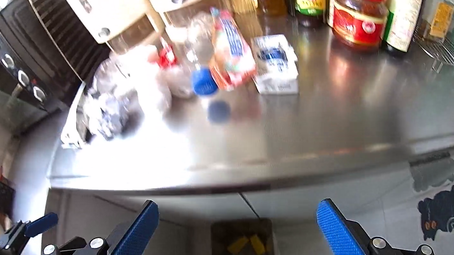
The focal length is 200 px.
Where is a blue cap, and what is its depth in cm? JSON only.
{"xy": [204, 82], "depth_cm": 20.3}
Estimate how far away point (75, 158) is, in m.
0.26
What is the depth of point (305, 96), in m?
0.21
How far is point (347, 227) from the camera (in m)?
0.07
